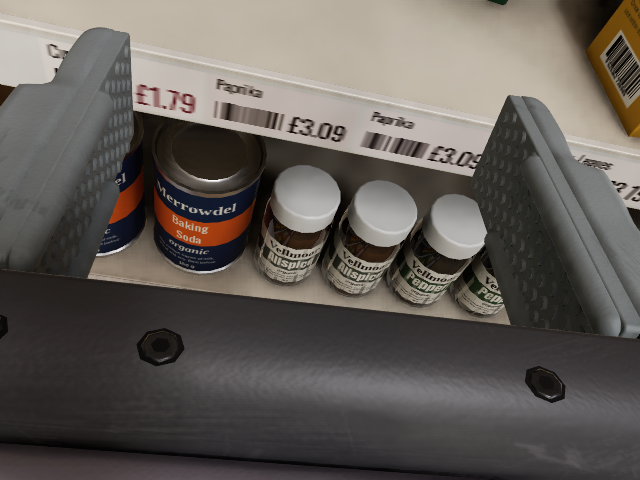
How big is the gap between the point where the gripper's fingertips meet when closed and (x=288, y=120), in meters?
0.12

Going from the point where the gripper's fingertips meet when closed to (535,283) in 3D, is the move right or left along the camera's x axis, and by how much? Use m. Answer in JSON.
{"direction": "right", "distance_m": 0.045}

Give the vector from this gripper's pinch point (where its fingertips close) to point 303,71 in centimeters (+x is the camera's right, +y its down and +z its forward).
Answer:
(-0.6, -4.1, 10.3)

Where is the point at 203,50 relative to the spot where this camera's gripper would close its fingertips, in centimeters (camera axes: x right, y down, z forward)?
(-4.8, -4.7, 9.6)

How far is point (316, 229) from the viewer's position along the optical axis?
0.37 metres

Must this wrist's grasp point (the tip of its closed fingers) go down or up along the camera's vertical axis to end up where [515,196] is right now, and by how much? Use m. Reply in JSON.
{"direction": "down", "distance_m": 0.022}

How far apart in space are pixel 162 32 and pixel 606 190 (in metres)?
0.19

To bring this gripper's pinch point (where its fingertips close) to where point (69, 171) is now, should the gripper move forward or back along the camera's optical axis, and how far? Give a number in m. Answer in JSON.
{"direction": "back", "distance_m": 0.053}

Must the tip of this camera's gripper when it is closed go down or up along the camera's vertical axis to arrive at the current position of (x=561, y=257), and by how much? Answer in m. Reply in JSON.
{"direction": "down", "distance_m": 0.035}

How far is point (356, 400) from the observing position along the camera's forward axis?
61 millimetres

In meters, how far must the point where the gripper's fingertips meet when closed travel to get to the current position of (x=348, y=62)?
0.12

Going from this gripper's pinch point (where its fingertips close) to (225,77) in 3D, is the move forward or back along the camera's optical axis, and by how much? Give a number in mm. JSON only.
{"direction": "forward", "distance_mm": 94}

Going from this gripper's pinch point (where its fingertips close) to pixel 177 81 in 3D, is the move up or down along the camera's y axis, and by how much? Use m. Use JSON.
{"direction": "up", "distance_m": 0.035}

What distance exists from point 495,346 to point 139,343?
0.134 feet

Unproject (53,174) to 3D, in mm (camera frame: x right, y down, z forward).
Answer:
(-43, -11, 94)

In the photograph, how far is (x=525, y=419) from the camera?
0.06 meters

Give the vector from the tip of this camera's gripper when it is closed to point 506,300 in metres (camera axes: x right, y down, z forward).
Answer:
(0.041, 0.045, -0.023)

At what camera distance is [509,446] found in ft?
0.20

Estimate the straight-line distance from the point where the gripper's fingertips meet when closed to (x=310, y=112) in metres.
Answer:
0.11

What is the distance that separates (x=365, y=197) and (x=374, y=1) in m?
0.12
